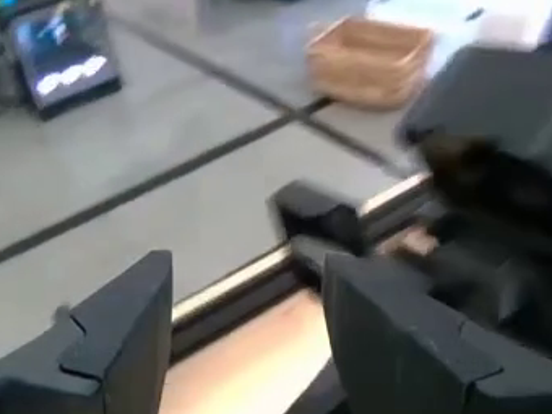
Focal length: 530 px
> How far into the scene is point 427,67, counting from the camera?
It's 2.29 m away.
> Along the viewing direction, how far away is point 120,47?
Roughly 3.01 m.
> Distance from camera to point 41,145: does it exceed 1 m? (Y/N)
Y.
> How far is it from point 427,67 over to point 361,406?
About 2.36 m, straight-line.
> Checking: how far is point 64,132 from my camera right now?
It's roughly 2.29 m from the lens.
